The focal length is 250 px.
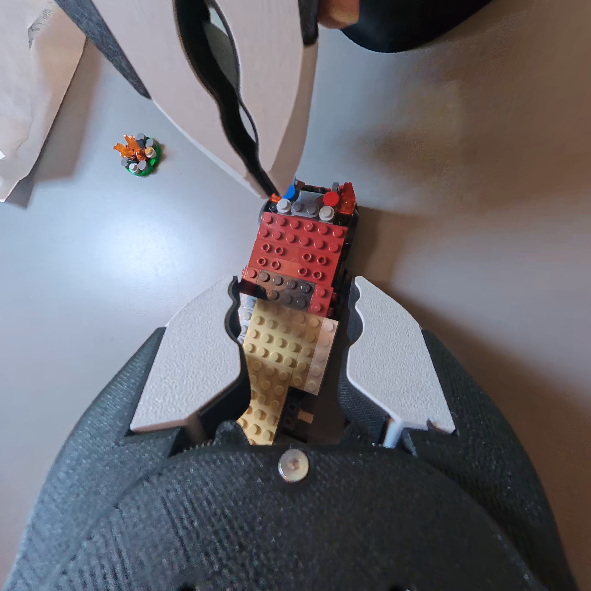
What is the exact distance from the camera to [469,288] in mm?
134

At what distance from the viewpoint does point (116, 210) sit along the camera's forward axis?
0.203 m

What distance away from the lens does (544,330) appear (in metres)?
0.124

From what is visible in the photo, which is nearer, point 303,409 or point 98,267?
point 303,409

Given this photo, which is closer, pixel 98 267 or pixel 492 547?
pixel 492 547

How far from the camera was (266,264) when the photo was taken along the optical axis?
0.137 m

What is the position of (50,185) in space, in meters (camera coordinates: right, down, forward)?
(-0.223, -0.100, 0.226)

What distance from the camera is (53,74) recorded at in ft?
0.732

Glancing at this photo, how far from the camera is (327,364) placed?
13.7cm

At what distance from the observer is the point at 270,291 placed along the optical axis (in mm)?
135

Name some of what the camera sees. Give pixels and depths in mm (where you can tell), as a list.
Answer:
- small blue stud [290, 193]
- grey tabletop [96, 255]: 202 mm

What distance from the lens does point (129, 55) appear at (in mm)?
81

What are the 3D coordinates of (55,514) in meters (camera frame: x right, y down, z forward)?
(-0.044, 0.041, 0.046)

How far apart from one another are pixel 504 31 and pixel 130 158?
0.260 metres

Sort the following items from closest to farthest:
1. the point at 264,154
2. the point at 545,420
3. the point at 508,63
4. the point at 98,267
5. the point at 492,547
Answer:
the point at 492,547, the point at 264,154, the point at 545,420, the point at 508,63, the point at 98,267

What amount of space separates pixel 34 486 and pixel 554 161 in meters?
0.405

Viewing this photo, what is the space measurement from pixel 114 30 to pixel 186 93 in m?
0.023

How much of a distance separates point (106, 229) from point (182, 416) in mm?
207
